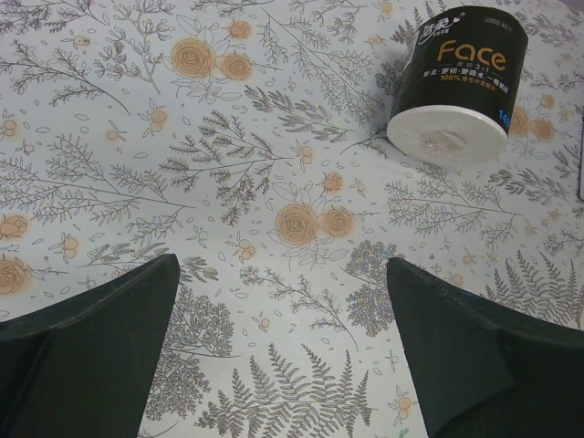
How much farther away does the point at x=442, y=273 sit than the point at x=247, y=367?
Approx. 5.3 cm.
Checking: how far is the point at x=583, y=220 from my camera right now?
Approx. 41.1 cm.
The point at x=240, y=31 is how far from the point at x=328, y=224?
Approx. 20.5 cm.
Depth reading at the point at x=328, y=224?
Approx. 34.1 cm.
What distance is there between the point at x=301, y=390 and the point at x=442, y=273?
Approx. 18.0 cm.
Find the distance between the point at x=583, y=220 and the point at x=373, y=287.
Approx. 27.9 cm.
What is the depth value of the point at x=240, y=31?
Approx. 34.4 cm.
